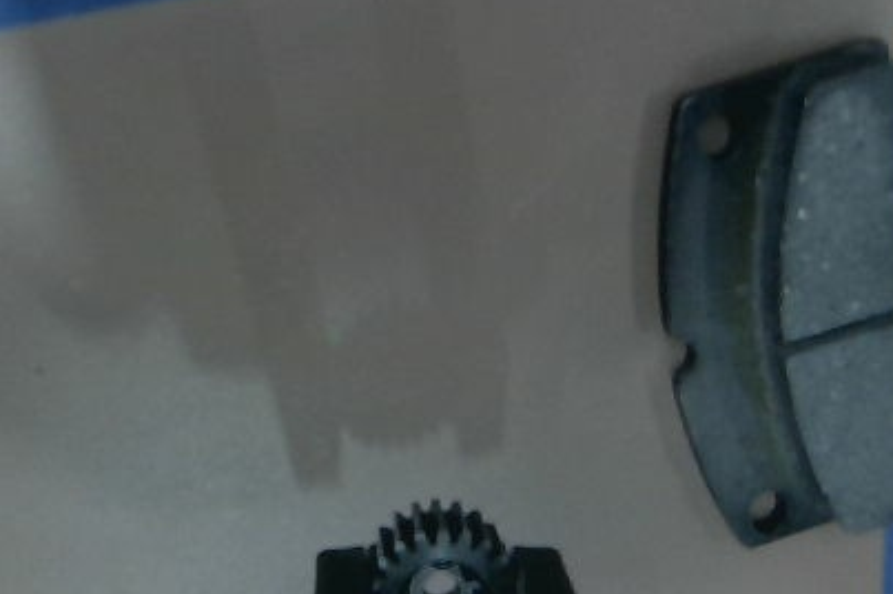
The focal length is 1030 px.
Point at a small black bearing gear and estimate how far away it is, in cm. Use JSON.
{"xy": [444, 592], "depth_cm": 15.2}
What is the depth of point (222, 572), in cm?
17.7
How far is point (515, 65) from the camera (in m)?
0.15
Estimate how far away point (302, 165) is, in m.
0.15
